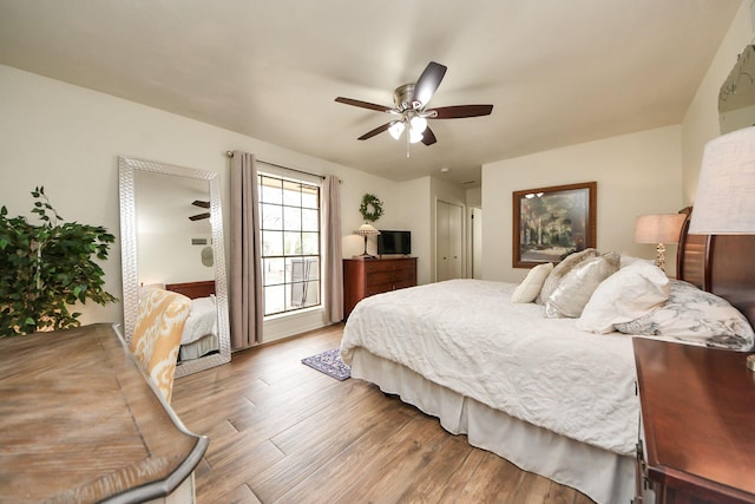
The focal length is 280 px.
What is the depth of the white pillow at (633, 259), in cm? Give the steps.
Edge pixels: (620, 262), (655, 260)
True size ≈ 24.9 cm
Size in the image = √((655 − 620)² + (262 − 260)²) = 35 px
Depth = focal length × true size ÷ size in the image = 280 × 24.9 ÷ 35 = 199.2 cm
